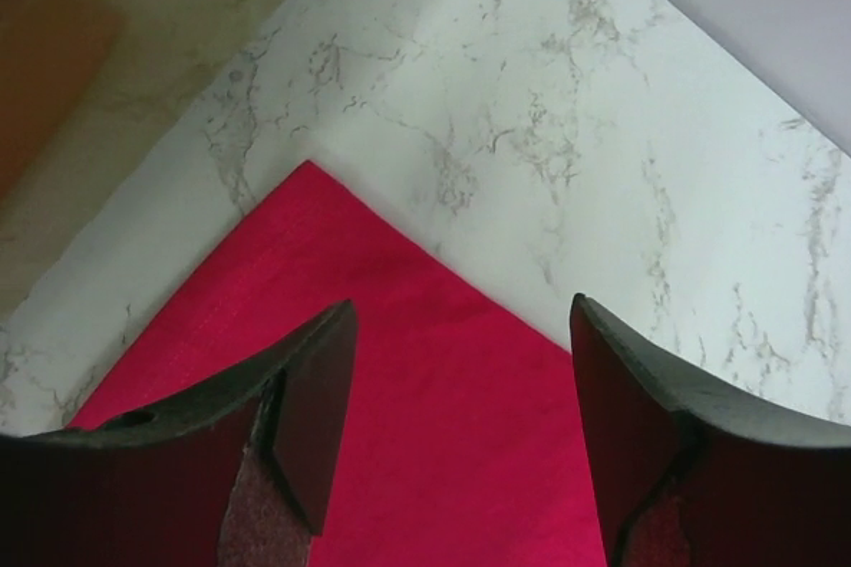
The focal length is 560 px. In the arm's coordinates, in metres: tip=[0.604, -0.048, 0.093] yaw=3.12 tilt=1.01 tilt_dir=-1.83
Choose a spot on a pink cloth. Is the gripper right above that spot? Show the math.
Pink cloth: at (464, 490)
Where the gripper would land: (399, 310)
Error right in the image: about 0.028 m
Error up in the image: about -0.071 m
Image right, in the arm's axes = (cos(yaw), sin(yaw)) = (cos(3.12), sin(3.12)) = (-1.000, 0.022)
Image up, in the arm's axes = (-sin(yaw), cos(yaw)) = (-0.022, -1.000)
Move = error right * image right + error up * image up = 0.028 * (-1.000, 0.022) + (-0.071) * (-0.022, -1.000) = (-0.026, 0.072) m
Target = tip + move = (0.604, -0.048) + (-0.026, 0.072) = (0.578, 0.024) m
Distance to move = sqrt((-0.026)^2 + 0.072^2) = 0.077 m
Lined up (within 0.02 m)? 0.077 >= 0.02, so no
